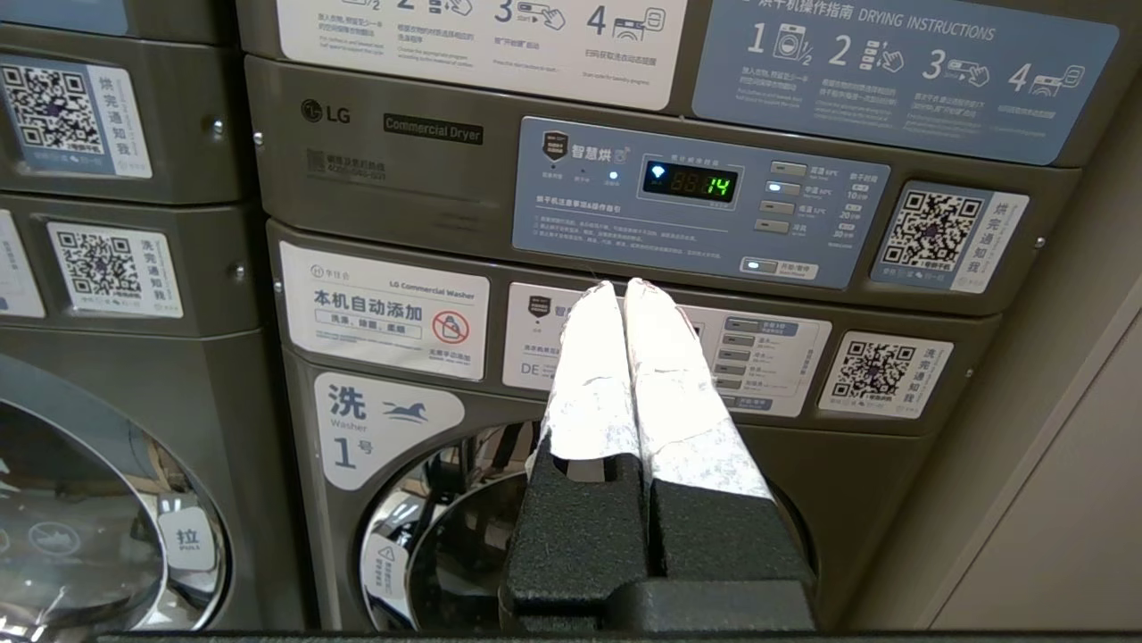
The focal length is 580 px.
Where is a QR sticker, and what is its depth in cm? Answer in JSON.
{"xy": [117, 266], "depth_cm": 51.4}
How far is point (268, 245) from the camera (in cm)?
55.2
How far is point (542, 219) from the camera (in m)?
0.45
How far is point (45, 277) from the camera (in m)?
0.51
